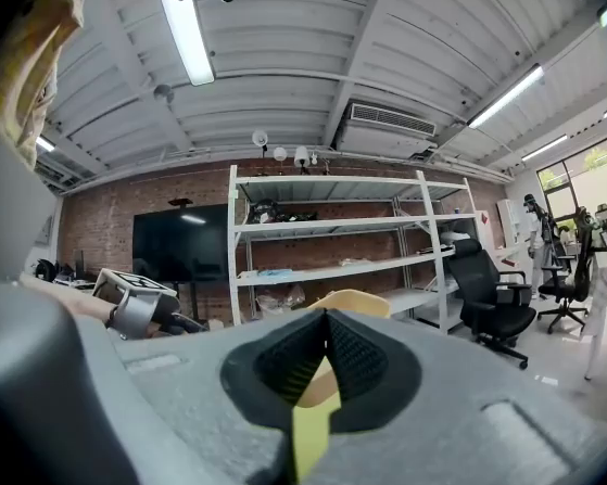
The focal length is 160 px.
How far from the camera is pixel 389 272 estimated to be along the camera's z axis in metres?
2.134

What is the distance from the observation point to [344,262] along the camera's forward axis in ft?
5.438

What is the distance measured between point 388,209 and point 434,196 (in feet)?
3.064

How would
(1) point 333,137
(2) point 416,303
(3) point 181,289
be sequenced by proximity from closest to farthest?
(2) point 416,303, (3) point 181,289, (1) point 333,137

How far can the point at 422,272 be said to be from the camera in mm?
2156

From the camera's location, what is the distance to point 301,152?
5.167 feet

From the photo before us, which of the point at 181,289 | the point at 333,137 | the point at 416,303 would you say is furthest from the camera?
the point at 333,137

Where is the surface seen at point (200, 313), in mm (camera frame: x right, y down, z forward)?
(-1319, 906, 1885)

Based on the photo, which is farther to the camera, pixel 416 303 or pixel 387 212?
pixel 387 212

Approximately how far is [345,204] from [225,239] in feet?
5.178

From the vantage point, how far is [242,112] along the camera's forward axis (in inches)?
67.81

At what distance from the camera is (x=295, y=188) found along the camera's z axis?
169.5cm

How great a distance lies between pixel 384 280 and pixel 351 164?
5.982 feet

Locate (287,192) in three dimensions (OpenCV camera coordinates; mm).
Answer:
(-189, -560, 1801)

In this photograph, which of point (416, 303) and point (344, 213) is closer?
point (416, 303)

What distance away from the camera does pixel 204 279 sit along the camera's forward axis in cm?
150.2

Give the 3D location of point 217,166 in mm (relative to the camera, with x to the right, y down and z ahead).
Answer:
(-1267, -1074, 2131)

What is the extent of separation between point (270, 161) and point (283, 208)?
2.603 ft

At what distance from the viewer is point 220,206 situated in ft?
5.083

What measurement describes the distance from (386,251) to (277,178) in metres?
1.756

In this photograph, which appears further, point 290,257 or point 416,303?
point 290,257

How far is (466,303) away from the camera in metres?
1.018

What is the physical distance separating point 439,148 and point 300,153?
8.327 feet
